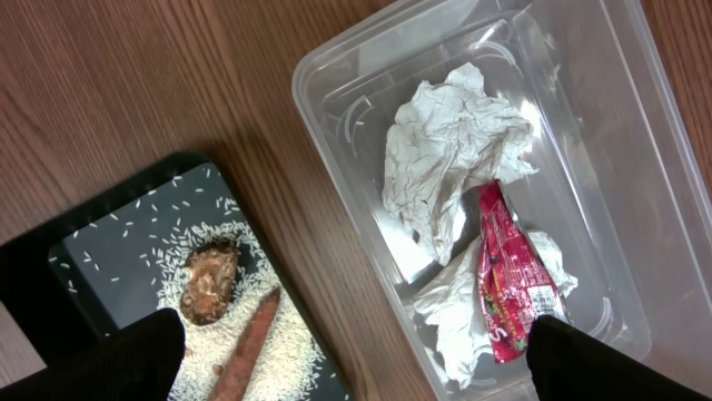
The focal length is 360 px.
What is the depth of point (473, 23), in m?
0.280
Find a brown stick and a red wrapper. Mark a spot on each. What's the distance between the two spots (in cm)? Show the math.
Brown stick: pixel (256, 332), depth ≈ 29.2 cm
Red wrapper: pixel (520, 296), depth ≈ 27.3 cm
Difference in the image plane ≈ 20.8 cm
Depth difference = 29.2 − 27.3 = 1.9 cm
Straight-line distance = √(difference in the image plane² + depth difference²) = √(20.8² + 1.9²) = 20.9 cm
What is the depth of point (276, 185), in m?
0.298
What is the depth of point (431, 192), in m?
0.285
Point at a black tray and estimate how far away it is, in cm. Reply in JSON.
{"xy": [65, 319], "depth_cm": 29.6}
